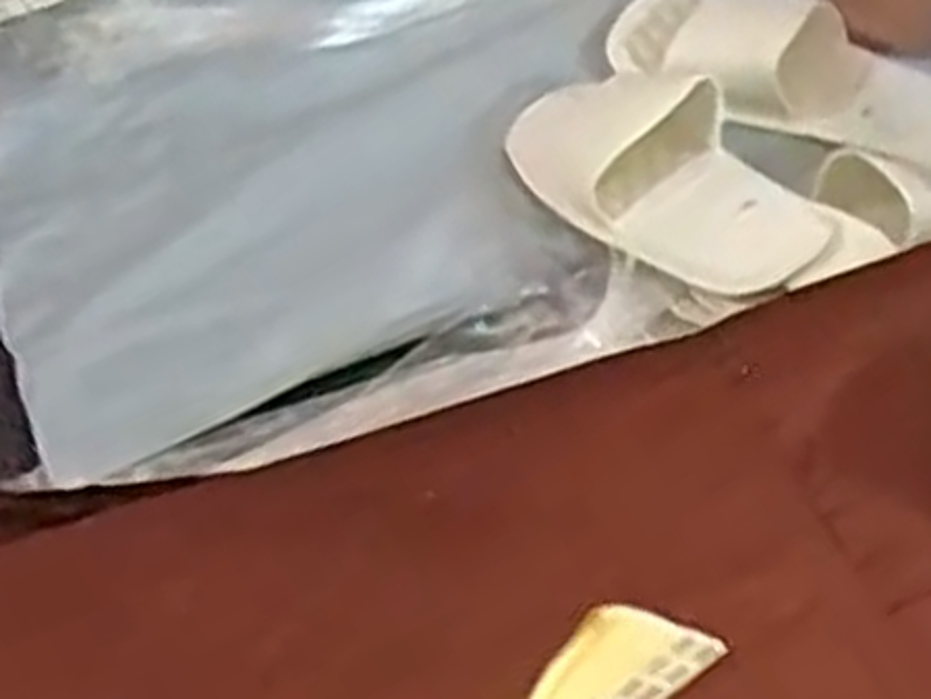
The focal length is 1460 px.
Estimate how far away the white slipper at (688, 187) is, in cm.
92.1
